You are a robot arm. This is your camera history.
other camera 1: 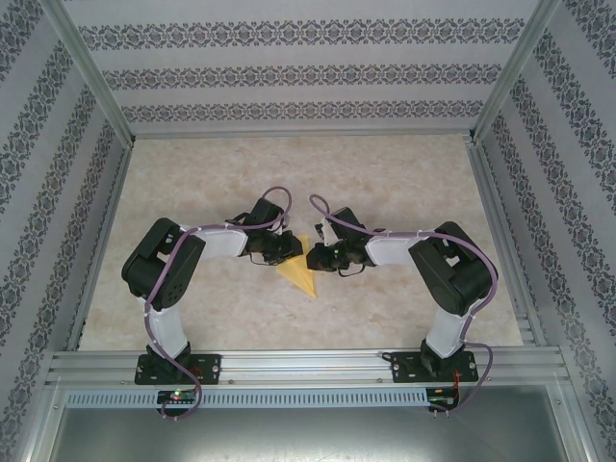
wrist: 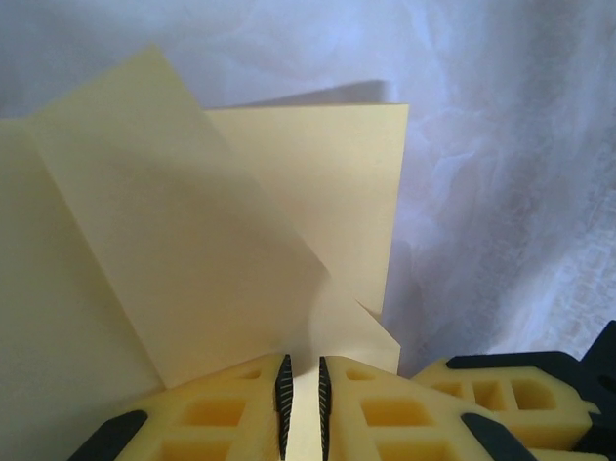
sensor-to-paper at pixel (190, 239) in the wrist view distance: 6.7 cm
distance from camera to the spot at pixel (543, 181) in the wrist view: 16.7 cm
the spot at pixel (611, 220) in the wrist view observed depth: 26.8 cm
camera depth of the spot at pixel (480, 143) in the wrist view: 12.4 cm
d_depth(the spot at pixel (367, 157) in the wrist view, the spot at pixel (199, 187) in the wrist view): 2.3 cm
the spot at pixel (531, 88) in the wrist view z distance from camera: 13.6 cm
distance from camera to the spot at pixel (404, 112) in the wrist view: 9.2 cm
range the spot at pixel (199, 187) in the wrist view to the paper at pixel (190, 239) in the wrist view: 1.0 cm
